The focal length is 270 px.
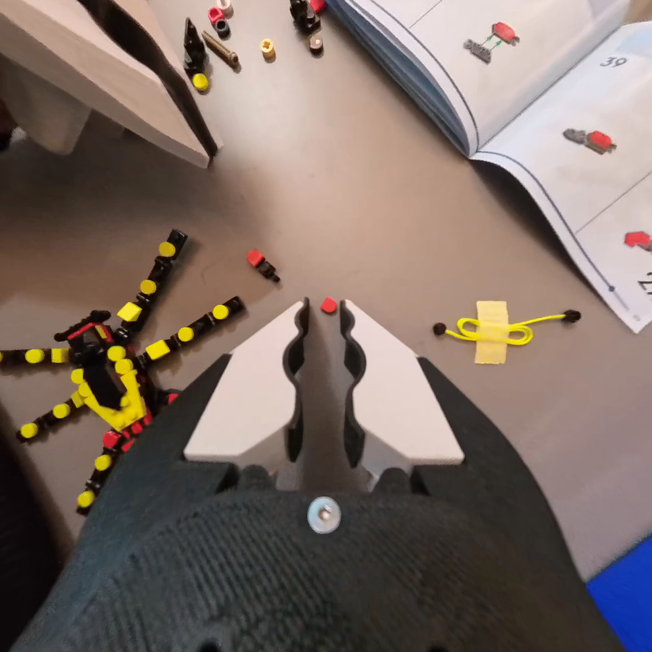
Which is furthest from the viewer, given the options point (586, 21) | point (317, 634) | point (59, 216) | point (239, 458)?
point (59, 216)

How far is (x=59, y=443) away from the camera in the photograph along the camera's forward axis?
0.550 ft

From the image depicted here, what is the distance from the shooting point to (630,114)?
130 millimetres

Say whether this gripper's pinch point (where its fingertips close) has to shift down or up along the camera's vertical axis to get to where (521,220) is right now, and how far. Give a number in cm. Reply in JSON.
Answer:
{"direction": "up", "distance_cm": 4.3}

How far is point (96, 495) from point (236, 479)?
6.48 inches

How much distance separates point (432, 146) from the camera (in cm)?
15.3

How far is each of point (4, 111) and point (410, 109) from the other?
0.642 ft

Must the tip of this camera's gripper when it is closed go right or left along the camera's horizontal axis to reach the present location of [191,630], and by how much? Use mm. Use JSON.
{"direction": "left", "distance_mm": 19}

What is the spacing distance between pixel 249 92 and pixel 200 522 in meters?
0.206

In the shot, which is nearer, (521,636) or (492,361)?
(521,636)

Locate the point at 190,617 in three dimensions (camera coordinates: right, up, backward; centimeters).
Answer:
(-1.9, -4.1, -3.9)

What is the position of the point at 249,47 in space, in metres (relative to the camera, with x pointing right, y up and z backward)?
(-0.045, 0.163, -0.160)

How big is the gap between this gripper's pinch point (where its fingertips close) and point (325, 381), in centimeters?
4.7

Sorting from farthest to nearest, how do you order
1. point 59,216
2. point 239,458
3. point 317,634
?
point 59,216
point 239,458
point 317,634

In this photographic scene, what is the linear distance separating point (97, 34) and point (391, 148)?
12.9 centimetres

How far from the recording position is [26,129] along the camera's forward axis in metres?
0.111

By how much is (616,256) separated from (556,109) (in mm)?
81

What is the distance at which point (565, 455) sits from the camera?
5.81 inches

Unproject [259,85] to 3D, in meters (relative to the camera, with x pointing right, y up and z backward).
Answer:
(-0.039, 0.140, -0.160)

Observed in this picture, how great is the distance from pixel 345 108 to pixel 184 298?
0.144 metres

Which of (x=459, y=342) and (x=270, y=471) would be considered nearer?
(x=270, y=471)

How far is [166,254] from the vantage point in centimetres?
15.0

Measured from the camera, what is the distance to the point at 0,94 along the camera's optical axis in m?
0.102

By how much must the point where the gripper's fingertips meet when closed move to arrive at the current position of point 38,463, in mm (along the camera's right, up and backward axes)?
(-177, -99, -16)

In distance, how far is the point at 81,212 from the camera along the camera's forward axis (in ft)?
0.547

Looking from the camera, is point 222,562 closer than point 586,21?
Yes

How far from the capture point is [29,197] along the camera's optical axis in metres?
0.169
